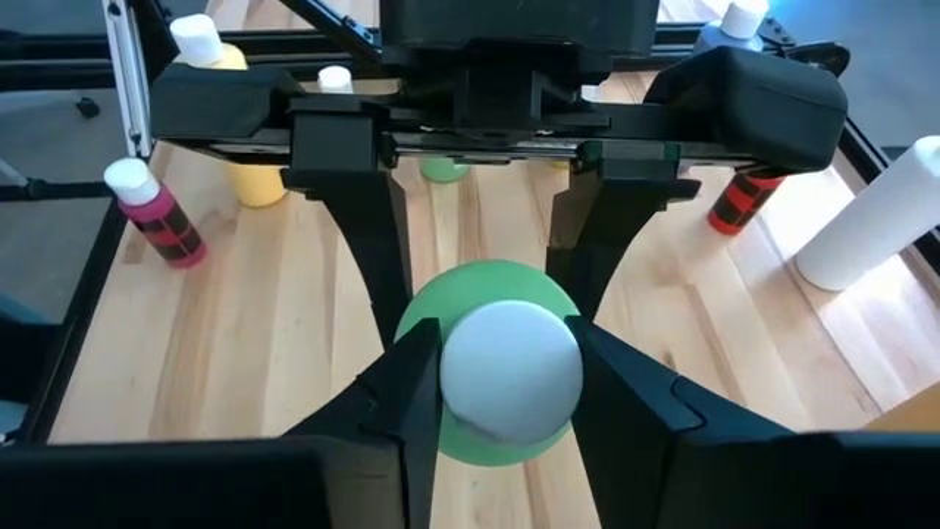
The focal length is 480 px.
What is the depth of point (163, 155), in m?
0.47
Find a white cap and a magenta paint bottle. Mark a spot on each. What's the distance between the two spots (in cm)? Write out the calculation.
White cap: pixel (194, 30), depth ≈ 31.5 cm
Magenta paint bottle: pixel (149, 204), depth ≈ 33.9 cm
Difference across the image ≈ 12.3 cm
Depth difference = 33.9 - 31.5 = 2.4 cm
Straight-line distance = √(difference across the image² + depth difference²) = √(12.3² + 2.4²) = 12.5 cm
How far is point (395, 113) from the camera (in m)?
0.13
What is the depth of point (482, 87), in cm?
12.2
